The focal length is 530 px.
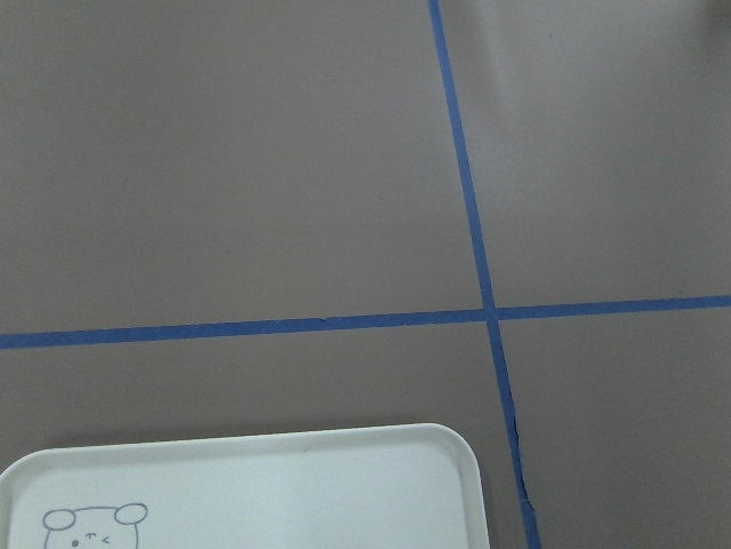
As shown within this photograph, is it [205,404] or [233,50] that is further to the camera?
[233,50]

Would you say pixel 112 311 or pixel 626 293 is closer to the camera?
pixel 112 311

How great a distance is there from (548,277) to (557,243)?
0.112ft

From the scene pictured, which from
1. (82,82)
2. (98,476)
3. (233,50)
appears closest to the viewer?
(98,476)

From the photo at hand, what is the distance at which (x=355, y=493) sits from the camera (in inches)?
14.15

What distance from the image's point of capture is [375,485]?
1.192ft

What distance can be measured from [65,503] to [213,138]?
0.277m

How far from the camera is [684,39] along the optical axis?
56.7 cm

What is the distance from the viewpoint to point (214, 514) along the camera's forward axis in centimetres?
34.0

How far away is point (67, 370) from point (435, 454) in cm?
25.7

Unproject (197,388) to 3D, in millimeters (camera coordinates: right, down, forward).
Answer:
(-116, 76, 364)

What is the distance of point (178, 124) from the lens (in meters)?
0.426

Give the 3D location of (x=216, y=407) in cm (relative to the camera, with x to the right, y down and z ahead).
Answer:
(-10.2, 8.8, 36.2)

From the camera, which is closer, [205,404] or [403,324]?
[205,404]

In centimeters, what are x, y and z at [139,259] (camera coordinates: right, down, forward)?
(-16.4, -1.4, 38.5)

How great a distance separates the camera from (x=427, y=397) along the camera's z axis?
390mm

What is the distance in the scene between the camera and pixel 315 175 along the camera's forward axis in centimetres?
43.3

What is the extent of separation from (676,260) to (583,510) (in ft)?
0.773

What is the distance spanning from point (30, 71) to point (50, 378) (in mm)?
246

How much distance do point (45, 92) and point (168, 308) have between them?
203 millimetres

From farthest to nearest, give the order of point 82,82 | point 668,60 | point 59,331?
point 668,60
point 82,82
point 59,331

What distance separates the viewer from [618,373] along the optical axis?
16.71 inches

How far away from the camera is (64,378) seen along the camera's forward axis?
0.351 meters
